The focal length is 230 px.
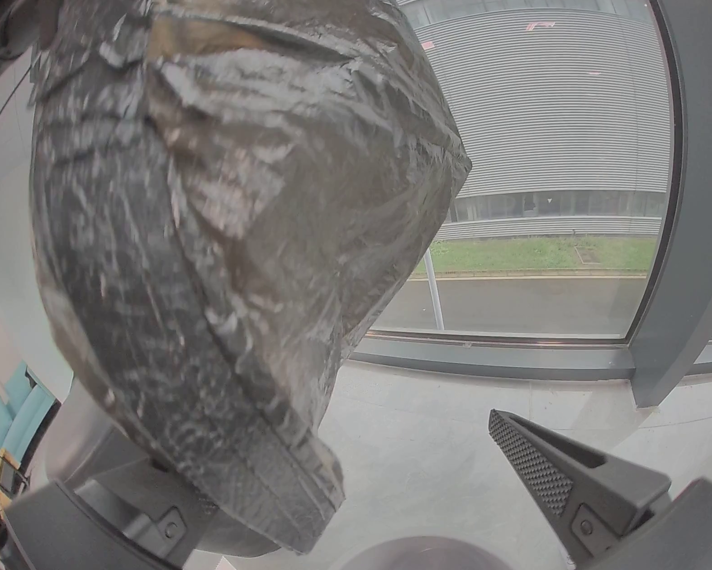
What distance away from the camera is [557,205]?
0.334m

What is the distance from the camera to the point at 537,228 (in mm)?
362

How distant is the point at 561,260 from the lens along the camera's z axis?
36.5 cm

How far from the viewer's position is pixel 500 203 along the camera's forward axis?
38.0 cm
